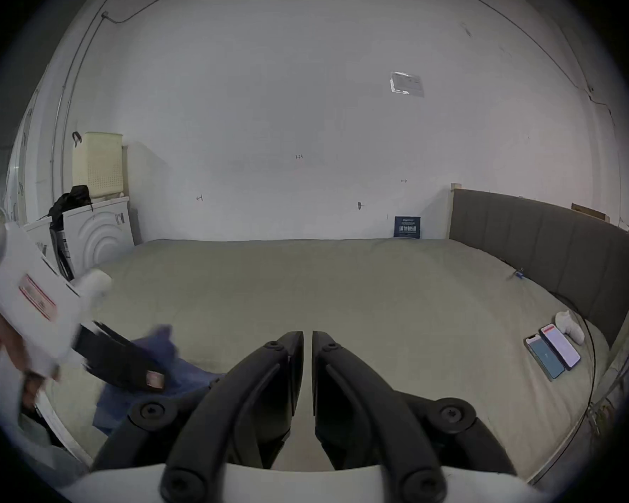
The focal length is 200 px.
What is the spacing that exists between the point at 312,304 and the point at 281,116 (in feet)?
3.261

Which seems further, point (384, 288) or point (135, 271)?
point (135, 271)

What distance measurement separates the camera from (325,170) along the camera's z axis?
3.394 ft

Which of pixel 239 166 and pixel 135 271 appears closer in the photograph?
pixel 135 271

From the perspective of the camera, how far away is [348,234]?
1146mm

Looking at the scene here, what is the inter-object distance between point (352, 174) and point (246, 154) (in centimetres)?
60.1

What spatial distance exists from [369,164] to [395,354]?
0.978 m

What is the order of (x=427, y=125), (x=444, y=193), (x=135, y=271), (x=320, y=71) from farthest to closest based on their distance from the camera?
(x=444, y=193) → (x=427, y=125) → (x=320, y=71) → (x=135, y=271)

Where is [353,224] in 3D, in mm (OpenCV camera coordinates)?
(225, -153, 1128)

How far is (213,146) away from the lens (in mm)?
978

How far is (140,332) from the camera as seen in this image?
327 mm

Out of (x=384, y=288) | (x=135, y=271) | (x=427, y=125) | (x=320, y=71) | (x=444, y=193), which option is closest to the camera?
(x=384, y=288)

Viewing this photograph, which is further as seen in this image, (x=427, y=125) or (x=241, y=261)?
(x=427, y=125)

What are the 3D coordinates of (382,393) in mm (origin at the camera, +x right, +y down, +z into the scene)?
(22, 46, 52)

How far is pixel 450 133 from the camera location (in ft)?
3.058

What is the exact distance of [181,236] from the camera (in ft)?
3.769

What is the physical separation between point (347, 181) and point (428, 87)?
2.829 ft

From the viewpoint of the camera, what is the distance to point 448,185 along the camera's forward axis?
104.1 cm

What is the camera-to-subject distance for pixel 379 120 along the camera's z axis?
3.071ft

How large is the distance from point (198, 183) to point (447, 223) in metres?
1.572

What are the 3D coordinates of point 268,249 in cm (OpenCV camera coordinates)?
(-21.6, -1.1, 93.6)

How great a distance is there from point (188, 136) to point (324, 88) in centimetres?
86.5

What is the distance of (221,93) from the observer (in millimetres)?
863
